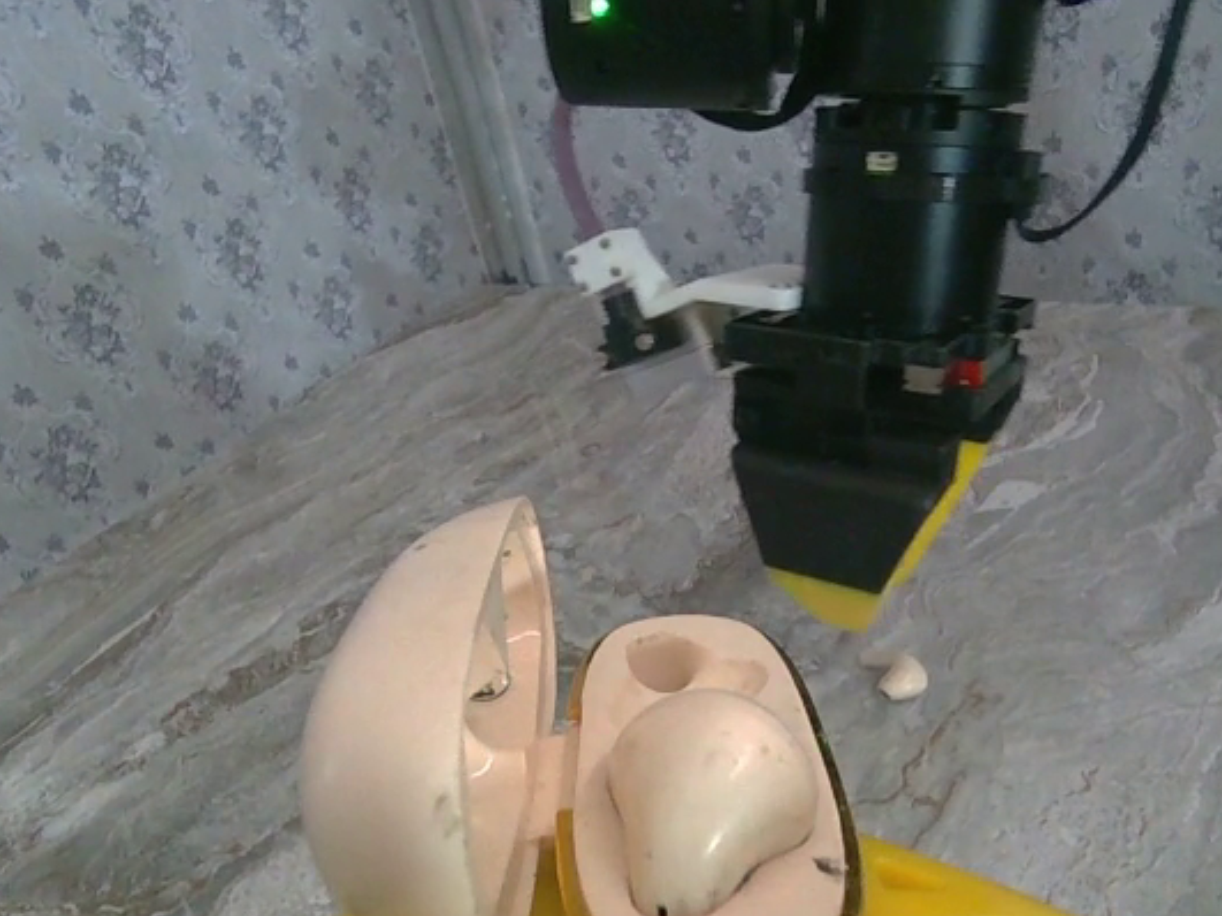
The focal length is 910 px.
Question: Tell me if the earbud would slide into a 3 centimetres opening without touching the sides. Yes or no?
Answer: Yes.

